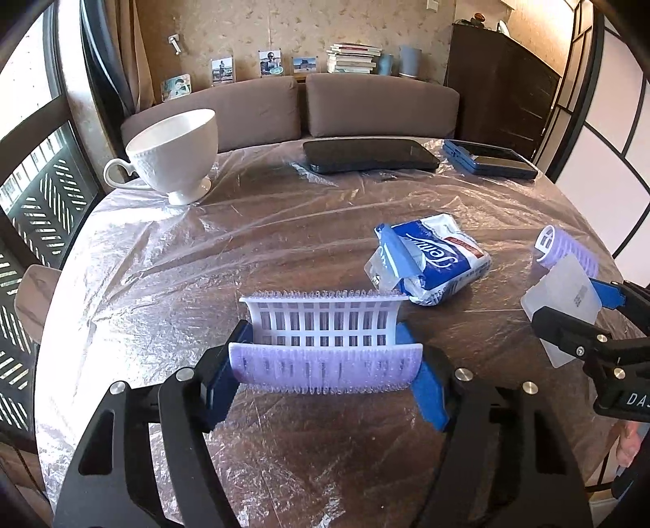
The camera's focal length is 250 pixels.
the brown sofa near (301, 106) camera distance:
106 centimeters
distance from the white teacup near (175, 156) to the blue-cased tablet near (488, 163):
32 centimeters
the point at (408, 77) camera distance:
112 centimeters
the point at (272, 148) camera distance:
26 centimeters
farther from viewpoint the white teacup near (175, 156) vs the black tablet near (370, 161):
the black tablet
